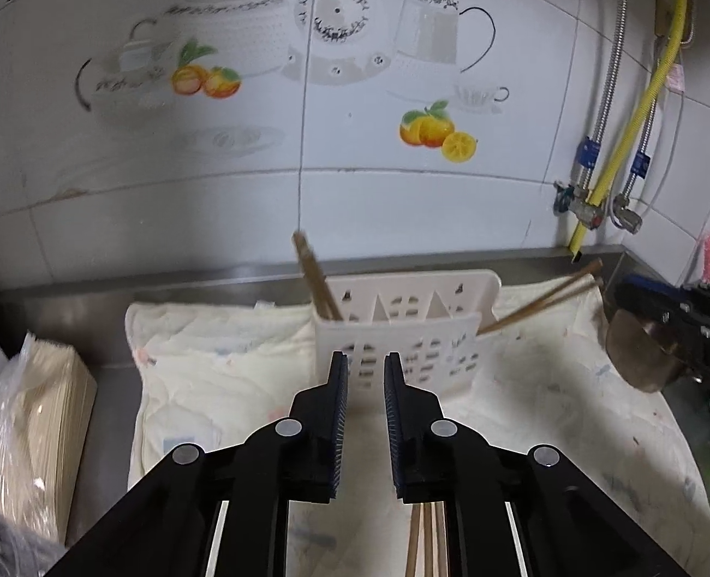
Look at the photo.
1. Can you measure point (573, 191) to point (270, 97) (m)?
0.419
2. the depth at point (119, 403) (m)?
0.321
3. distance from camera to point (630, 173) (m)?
0.387
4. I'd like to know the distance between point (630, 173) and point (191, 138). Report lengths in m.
0.618
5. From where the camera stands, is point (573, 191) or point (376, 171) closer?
point (376, 171)
